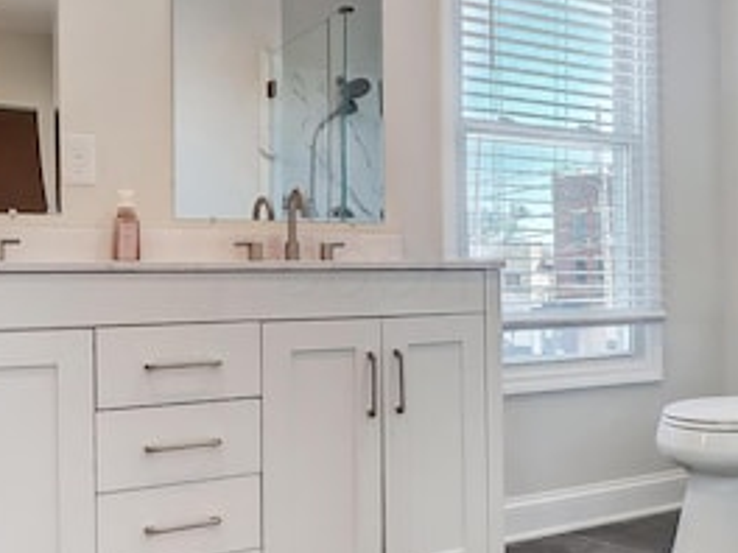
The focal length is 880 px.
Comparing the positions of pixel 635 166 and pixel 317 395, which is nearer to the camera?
pixel 317 395

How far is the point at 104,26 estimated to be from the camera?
2.24m

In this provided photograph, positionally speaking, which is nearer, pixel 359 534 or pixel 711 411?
pixel 359 534

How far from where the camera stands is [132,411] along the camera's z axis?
5.74 feet

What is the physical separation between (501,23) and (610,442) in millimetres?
1435

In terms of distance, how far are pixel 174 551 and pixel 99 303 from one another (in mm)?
509

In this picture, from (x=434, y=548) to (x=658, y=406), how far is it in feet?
4.36

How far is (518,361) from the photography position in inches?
110

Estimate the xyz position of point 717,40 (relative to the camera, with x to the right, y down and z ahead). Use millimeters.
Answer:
(1286, -870, 3134)

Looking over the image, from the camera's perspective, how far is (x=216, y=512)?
1.81 metres

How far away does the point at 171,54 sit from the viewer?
230 cm

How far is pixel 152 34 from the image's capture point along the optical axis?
2.29 meters

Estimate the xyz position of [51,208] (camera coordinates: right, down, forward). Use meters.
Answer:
(-0.74, -0.16, 2.18)

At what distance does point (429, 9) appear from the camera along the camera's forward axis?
8.62ft

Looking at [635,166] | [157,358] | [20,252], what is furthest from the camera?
[635,166]

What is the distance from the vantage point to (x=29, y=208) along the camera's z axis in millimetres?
2156

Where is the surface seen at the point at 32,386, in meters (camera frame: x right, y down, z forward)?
(-0.61, 0.20, 1.68)

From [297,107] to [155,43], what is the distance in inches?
15.5

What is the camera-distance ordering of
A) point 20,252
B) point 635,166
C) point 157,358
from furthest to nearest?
point 635,166 → point 20,252 → point 157,358

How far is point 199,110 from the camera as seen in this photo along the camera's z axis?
91.6 inches

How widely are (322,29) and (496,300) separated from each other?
0.94 m

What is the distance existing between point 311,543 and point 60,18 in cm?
137

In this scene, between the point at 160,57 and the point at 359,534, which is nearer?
the point at 359,534
